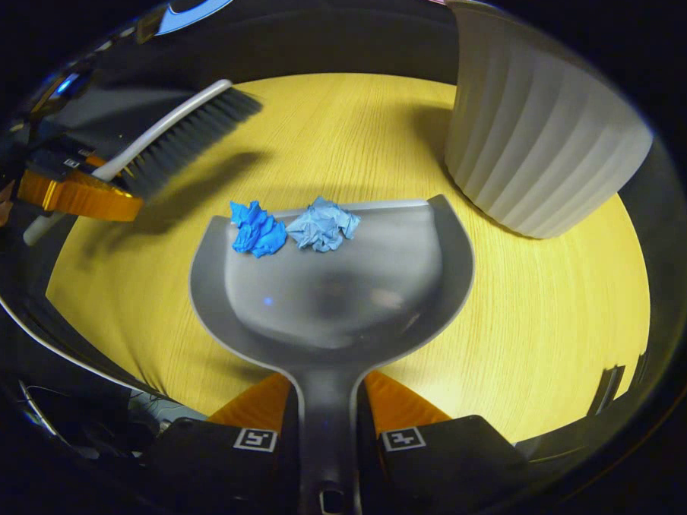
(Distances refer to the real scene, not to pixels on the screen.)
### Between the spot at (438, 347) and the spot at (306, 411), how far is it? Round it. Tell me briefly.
Around 10 cm.

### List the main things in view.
Dustpan, brush, crumpled blue pieces, ribbed container, table, grippers

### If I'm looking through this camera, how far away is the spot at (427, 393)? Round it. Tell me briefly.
It's 14 cm away.

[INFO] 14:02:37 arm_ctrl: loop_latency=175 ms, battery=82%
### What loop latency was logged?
175 ms

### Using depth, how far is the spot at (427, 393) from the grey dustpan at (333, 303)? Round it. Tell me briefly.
~10 cm

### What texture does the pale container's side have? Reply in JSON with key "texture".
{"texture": "ribbed"}

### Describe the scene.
A gripper with orange fingers holds a grey dustpan over a round, yellowish wood-grain table, with two crumpled blue pieces in the pan. Another orange gripper at the left holds a brush with dark bristles. A pale ribbed container stands at the upper right.

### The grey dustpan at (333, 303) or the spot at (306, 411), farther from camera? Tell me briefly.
The grey dustpan at (333, 303) sits farther back.

